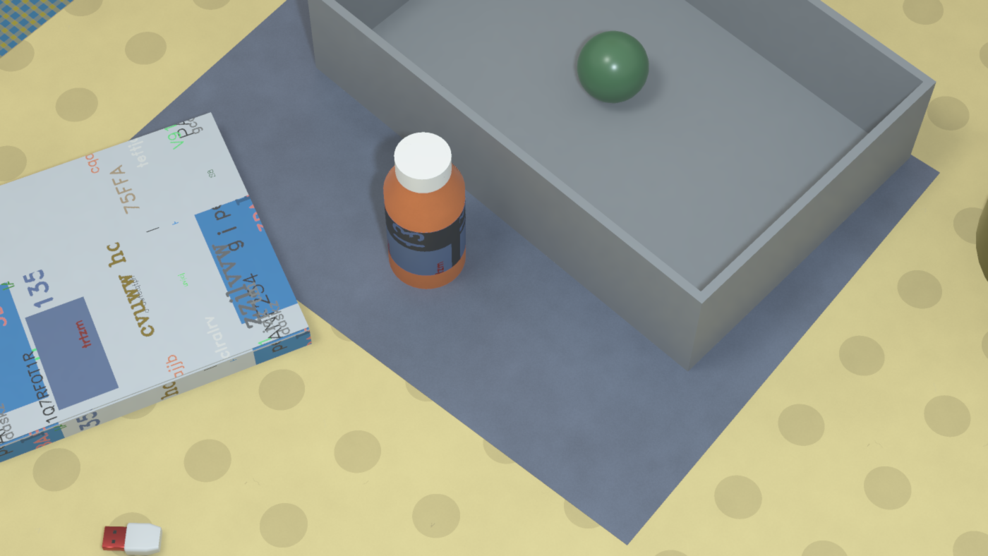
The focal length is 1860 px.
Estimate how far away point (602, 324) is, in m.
1.042
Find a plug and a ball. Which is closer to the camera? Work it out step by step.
Plug: at (133, 538), depth ≈ 96.6 cm
Ball: at (612, 66), depth ≈ 108.3 cm
Comparison: 96.6 < 108.3
Answer: plug
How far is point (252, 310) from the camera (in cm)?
102.4
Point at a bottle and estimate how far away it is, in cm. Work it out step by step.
Location: (425, 213)
Opposite edges: (385, 212), (465, 208)
Size in pixels = √((465 - 385)² + (212 - 208)²) = 80 px
Real size ≈ 4.3 cm
Depth = focal length · real size / size in pixels = 1860 · 4.3 / 80 = 100.0 cm
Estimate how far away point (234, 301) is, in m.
1.027
